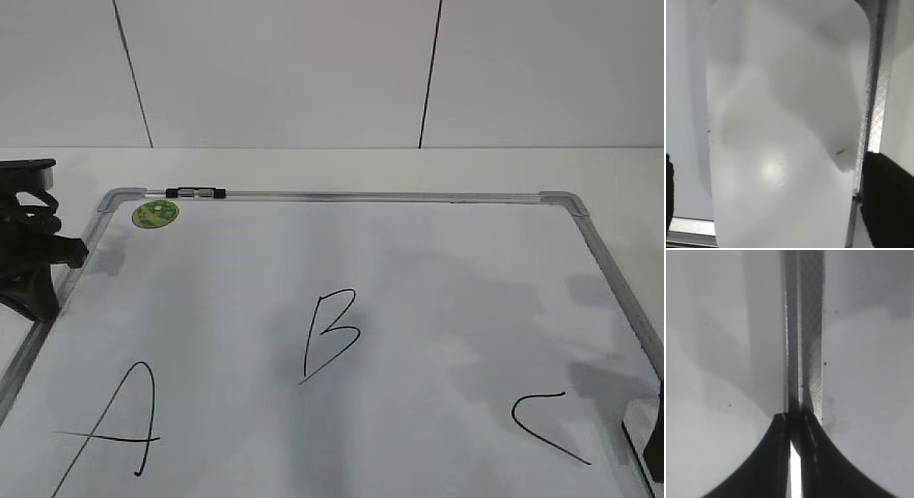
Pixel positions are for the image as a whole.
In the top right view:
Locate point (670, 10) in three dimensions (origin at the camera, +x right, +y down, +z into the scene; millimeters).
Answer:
(-55, -52, 148)

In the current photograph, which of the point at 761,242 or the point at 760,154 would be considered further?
the point at 761,242

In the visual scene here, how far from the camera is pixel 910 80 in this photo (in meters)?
0.163

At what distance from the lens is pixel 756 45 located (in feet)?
0.408

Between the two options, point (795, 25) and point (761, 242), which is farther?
point (761, 242)

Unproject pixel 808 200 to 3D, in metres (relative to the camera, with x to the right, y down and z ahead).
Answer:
(0.008, 0.033, 0.147)

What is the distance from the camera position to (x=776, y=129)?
0.133m

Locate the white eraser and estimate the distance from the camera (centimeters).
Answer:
(785, 125), 13.2 centimeters

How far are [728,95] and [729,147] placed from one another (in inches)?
0.88

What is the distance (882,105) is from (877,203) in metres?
0.064

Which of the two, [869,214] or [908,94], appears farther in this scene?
[908,94]

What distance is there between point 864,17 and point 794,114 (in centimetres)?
4.4

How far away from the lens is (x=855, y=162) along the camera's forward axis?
0.450 feet

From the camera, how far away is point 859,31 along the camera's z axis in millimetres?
120

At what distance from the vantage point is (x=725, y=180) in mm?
144

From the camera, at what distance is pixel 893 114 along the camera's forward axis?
171mm

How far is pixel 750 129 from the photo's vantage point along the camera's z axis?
5.27 inches

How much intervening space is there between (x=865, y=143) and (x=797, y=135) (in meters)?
0.049
